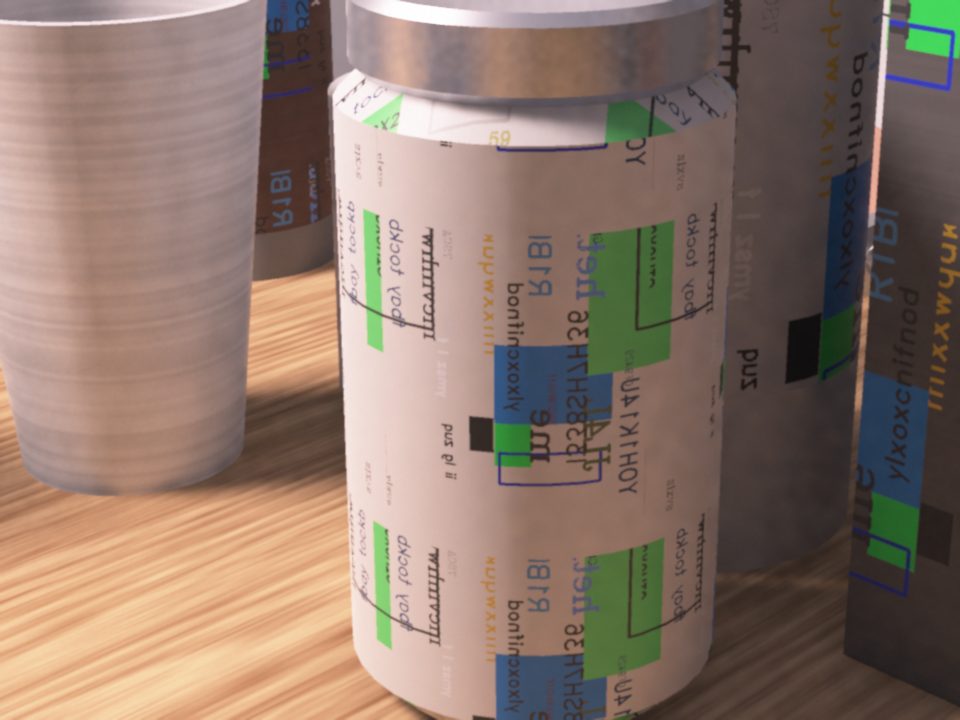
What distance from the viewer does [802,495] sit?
40.4 centimetres

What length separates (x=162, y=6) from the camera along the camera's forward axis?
0.457m

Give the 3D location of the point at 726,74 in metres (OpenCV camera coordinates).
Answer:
(0.047, -0.054, 0.362)

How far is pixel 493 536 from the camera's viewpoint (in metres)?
0.324

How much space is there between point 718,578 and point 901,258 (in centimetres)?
9.5

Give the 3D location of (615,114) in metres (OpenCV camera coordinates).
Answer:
(0.022, -0.039, 0.302)

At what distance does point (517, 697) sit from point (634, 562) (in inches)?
1.26

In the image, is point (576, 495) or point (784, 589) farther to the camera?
point (784, 589)

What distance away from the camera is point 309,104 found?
0.569 m

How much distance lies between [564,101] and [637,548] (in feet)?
0.264

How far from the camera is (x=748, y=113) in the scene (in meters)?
0.366

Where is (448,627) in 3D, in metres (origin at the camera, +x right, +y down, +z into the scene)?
(-0.006, 0.047, 0.334)

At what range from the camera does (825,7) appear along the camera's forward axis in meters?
0.364

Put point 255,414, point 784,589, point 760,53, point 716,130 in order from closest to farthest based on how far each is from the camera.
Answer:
point 716,130, point 760,53, point 784,589, point 255,414

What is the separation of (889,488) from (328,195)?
27.7 centimetres

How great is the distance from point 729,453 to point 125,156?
142 millimetres

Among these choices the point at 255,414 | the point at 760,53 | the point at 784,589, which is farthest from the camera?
the point at 255,414

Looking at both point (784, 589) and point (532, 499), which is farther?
point (784, 589)

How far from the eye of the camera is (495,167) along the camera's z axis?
30.0 centimetres

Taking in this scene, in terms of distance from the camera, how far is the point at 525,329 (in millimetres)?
309

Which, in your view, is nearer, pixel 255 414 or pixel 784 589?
pixel 784 589

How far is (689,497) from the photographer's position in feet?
1.097

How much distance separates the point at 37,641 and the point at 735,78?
0.578 feet
